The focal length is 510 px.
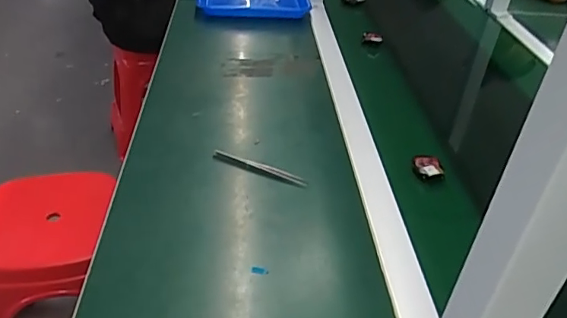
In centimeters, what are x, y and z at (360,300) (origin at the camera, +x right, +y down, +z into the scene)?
(7.4, 13.6, 49.3)

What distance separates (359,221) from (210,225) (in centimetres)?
16.7

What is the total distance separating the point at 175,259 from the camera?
51.5cm

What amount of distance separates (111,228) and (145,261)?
71mm

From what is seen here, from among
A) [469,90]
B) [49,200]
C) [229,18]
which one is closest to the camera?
[49,200]

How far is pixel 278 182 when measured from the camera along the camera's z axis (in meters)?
0.634

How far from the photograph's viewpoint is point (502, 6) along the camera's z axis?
123.1 cm

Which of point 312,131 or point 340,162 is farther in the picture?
point 312,131

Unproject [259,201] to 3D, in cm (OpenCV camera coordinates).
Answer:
(-2.9, 5.1, 60.4)

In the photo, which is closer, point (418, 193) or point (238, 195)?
point (238, 195)

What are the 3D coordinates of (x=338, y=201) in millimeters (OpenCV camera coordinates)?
(65, 50, 602)

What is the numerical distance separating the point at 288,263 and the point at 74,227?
0.575 meters

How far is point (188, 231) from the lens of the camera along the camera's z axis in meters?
0.548

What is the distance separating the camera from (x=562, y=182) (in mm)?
264

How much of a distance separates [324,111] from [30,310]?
3.208 ft

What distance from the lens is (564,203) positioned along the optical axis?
0.897 ft

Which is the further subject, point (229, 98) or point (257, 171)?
point (229, 98)

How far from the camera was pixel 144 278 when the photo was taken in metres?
0.494

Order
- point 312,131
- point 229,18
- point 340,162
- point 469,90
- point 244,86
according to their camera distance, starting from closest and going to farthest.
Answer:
point 340,162 → point 312,131 → point 244,86 → point 229,18 → point 469,90

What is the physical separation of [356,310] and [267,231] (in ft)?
0.451

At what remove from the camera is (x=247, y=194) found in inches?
23.94

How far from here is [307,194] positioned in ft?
2.029

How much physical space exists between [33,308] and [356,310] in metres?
1.077
